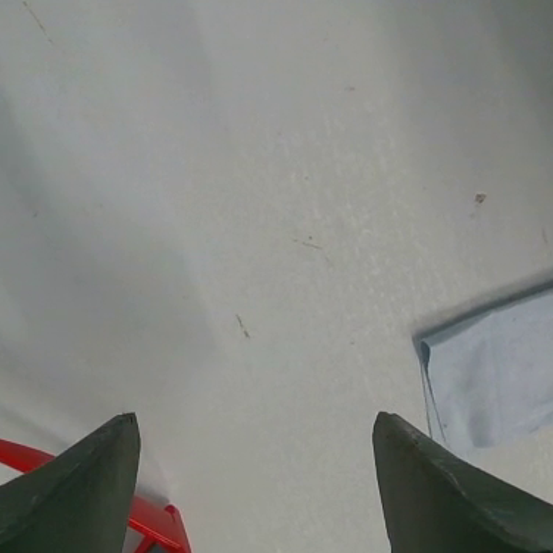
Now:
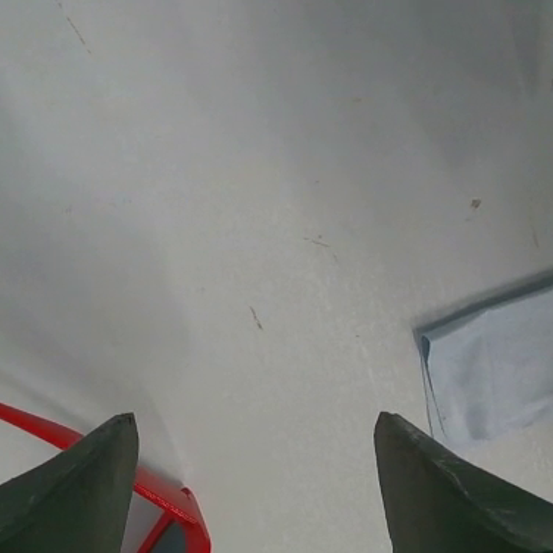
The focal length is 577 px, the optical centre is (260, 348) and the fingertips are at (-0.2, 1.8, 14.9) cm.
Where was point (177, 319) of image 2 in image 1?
[159, 330]
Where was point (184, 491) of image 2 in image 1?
[168, 510]
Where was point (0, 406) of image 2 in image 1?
out of view
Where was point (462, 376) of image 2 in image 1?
[465, 382]
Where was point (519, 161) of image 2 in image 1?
[528, 152]
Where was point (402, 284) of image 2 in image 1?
[400, 286]
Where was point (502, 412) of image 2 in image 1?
[507, 418]
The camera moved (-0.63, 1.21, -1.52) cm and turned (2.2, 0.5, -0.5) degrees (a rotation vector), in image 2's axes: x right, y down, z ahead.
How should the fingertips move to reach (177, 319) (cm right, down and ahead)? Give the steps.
Same point in image 1: (159, 330)
Lens distortion: small
Without the rotation = (159, 330) rotated by (-2.2, -0.5, 0.5) degrees = (154, 351)
Disparity in y = 351 - 319 = 32 px
Pixels from centre = 351 - 348 = 3 px
Depth = (focal length · move down - pixels from centre · move ahead) / disparity = (577 · 1.21 - 3 · (-1.52)) / 32 = (698.17 - (-4.56)) / 32 = 702.73 / 32 = 22.0 cm
Right of the camera = (x - centre x) · depth / focal length = (177 - 260) · 22.0 / 577 = -3.2 cm
Down from the camera = (y - centre y) · depth / focal length = (319 - 348) · 22.0 / 577 = -1.1 cm
From the fingertips = (right, down, depth) - fingertips = (-3.2, -1.1, 22.0) - (-0.2, 1.8, 14.9) = (-3.0, -2.9, 7.1) cm
Would the fingertips close on that exact spot? no
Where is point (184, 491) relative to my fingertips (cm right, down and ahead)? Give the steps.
Same point in image 1: (168, 510)
Lens distortion: small
Without the rotation = (168, 510) rotated by (-2.2, -0.5, 0.5) degrees = (160, 534)
Disparity in y = 534 - 491 = 43 px
Pixels from centre = 534 - 348 = 186 px
Depth = (focal length · move down - pixels from centre · move ahead) / disparity = (577 · 1.21 - 186 · (-1.52)) / 43 = (698.17 - (-282.72)) / 43 = 980.89 / 43 = 22.8 cm
Right of the camera = (x - centre x) · depth / focal length = (184 - 260) · 22.8 / 577 = -3.0 cm
Down from the camera = (y - centre y) · depth / focal length = (491 - 348) · 22.8 / 577 = 5.7 cm
From the fingertips = (right, down, depth) - fingertips = (-3.0, 5.7, 22.8) - (-0.2, 1.8, 14.9) = (-2.8, 3.9, 7.9) cm
Would the fingertips close on that exact spot? no
